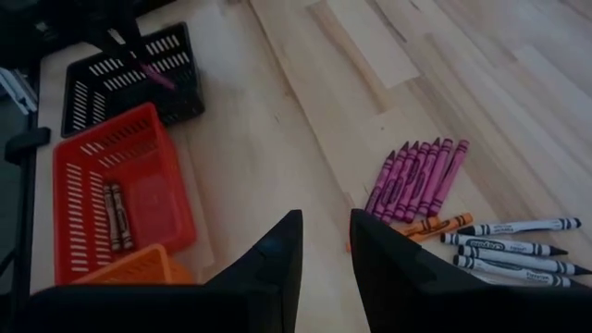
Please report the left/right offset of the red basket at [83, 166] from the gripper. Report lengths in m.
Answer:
left: 0.241 m
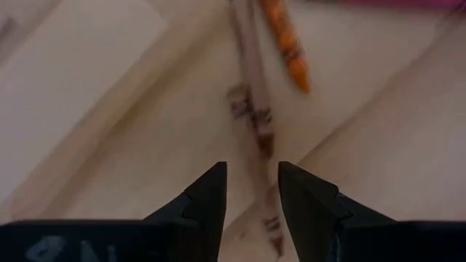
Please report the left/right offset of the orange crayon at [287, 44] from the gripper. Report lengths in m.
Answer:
right: 0.014 m
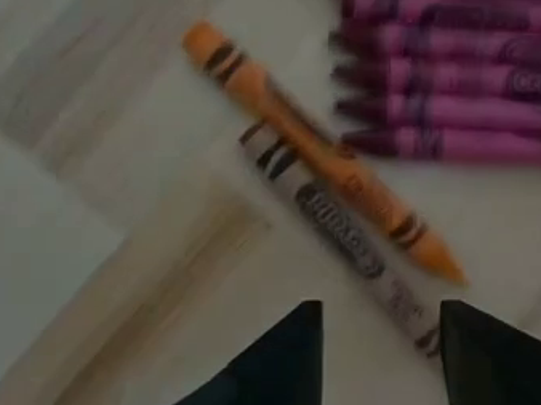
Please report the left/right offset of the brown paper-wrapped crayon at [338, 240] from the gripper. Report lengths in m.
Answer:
left: 0.011 m
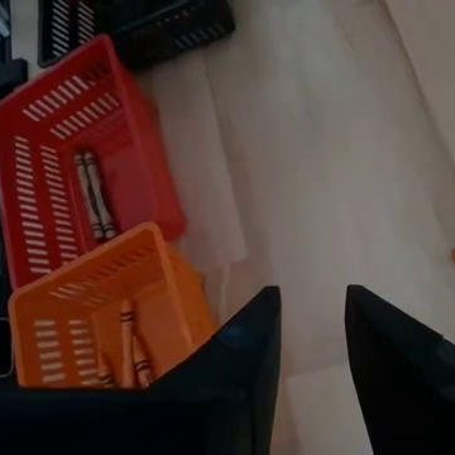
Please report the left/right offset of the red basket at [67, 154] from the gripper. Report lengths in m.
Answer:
left: 0.181 m
